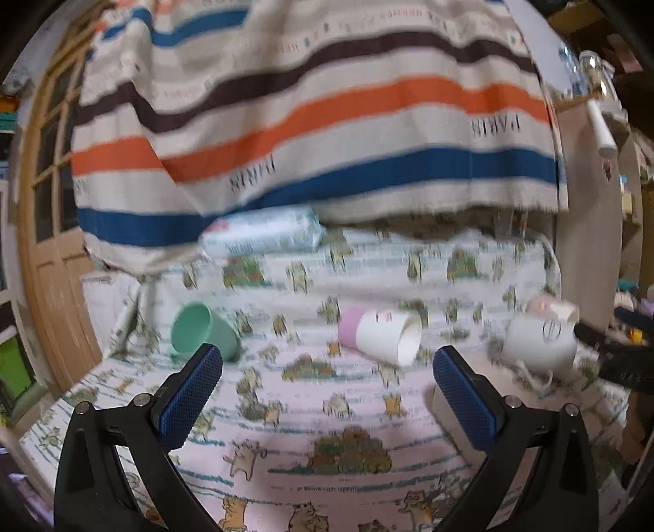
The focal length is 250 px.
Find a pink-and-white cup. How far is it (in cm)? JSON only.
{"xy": [389, 335], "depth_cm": 31.2}
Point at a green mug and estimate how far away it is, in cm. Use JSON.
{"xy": [196, 325], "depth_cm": 38.1}
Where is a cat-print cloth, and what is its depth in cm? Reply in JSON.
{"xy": [310, 436], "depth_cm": 21.9}
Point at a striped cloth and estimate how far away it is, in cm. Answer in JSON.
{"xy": [355, 109], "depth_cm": 38.5}
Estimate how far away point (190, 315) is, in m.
0.375
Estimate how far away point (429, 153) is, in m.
0.361
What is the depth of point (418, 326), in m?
0.355
